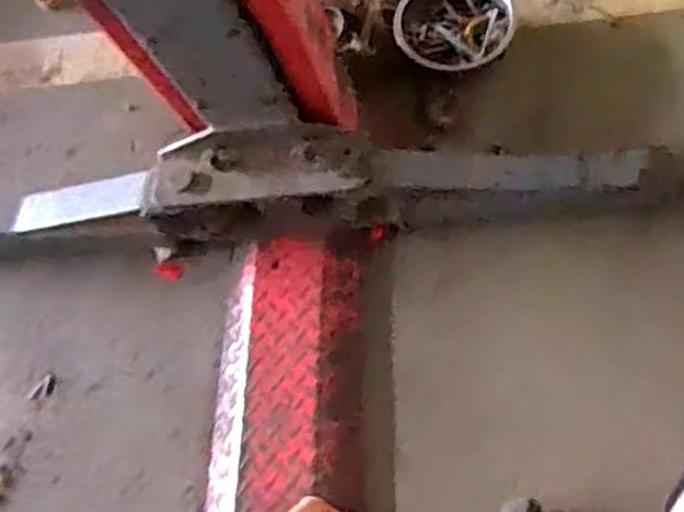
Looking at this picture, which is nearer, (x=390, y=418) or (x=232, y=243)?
(x=390, y=418)

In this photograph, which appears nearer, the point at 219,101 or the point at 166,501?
the point at 219,101

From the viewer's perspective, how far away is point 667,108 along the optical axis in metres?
1.409

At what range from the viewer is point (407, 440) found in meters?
1.432

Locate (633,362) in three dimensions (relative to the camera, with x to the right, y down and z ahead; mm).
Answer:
(526, 194, 1317)

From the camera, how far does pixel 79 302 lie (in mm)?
1672

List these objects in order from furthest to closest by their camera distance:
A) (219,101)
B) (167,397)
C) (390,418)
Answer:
1. (167,397)
2. (390,418)
3. (219,101)

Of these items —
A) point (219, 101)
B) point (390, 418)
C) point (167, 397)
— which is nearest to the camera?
point (219, 101)

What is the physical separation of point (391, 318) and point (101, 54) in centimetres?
97.5

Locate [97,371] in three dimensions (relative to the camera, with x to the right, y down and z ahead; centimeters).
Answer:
(-45.2, 20.7, 164.0)

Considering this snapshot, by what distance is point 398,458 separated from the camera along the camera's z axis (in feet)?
4.666

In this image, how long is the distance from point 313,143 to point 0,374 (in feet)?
2.615

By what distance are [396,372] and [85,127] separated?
0.882m

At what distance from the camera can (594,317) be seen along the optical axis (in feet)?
4.478

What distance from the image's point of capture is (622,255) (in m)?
1.352

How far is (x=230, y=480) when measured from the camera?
1.465 metres

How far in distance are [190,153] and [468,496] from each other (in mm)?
782

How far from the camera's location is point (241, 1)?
1.078 m

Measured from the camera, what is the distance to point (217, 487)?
4.830 ft

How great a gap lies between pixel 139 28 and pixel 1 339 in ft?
2.671

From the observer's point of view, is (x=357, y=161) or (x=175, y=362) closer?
(x=357, y=161)

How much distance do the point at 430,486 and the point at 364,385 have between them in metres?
0.210

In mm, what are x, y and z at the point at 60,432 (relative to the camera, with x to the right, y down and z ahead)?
(-505, 314, 1625)
